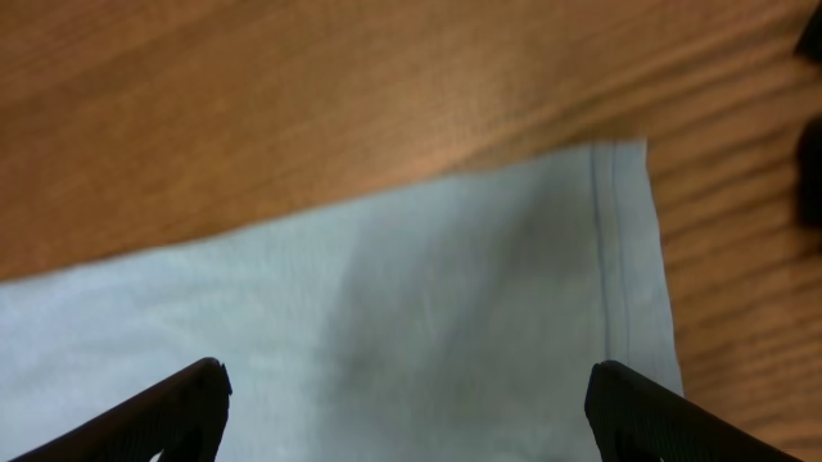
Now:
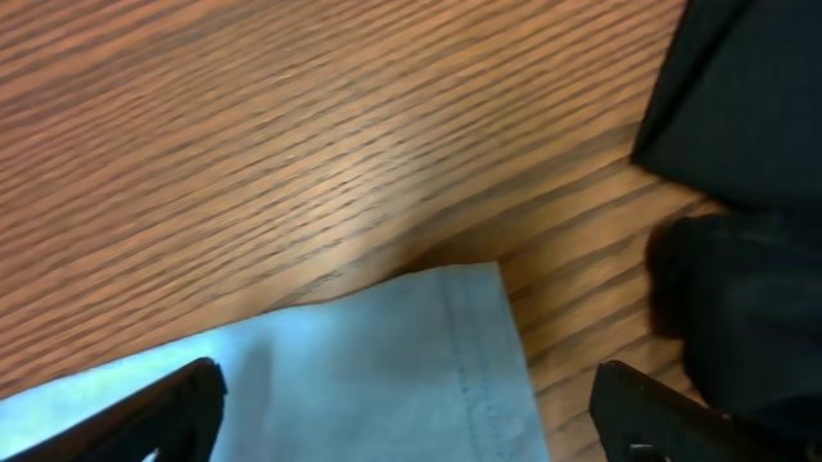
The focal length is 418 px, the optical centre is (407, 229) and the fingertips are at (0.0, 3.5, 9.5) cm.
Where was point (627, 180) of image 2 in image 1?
[788, 70]
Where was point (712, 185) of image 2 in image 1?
out of view
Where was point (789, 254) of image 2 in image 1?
out of view
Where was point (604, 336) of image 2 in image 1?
[741, 222]
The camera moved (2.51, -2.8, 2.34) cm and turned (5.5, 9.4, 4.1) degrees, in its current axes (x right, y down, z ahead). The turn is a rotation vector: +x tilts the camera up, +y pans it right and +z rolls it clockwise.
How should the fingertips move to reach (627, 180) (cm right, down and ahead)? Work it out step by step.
In image 1: (788, 70)
Lens distortion: small
Corrected for the turn = (788, 70) rotated by (-5.5, -9.4, -4.1) degrees = (660, 109)
Parallax in y = 109 - 180 = -71 px
Pixels from centre = 109 - 229 = -120 px
Depth = (focal length * move down - pixels from centre * move ahead) / parallax = (418 * (-2.8) - (-120) * 2.34) / (-71) = (-1170.4 - (-280.8)) / (-71) = -889.6 / (-71) = 12.5 cm
Right of the camera = (x - centre x) * depth / focal length = (627 - 407) * 12.5 / 418 = 6.6 cm
Down from the camera = (y - centre y) * depth / focal length = (180 - 229) * 12.5 / 418 = -1.5 cm
Offset = (right, down, depth) - fingertips = (6.6, -1.5, 12.5) - (0.0, 3.5, 9.5) = (6.6, -5.0, 3.0) cm
Between the fingers? no
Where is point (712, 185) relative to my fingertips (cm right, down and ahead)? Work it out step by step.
In image 1: out of view, so can't triangulate
Depth by eye ~ 11.5 cm
Right of the camera = (x - centre x) * depth / focal length = (712 - 407) * 11.5 / 418 = 8.4 cm
Down from the camera = (y - centre y) * depth / focal length = (185 - 229) * 11.5 / 418 = -1.2 cm
Offset = (right, down, depth) - fingertips = (8.4, -1.2, 11.5) - (0.0, 3.5, 9.5) = (8.4, -4.7, 2.0) cm
Between the fingers? no
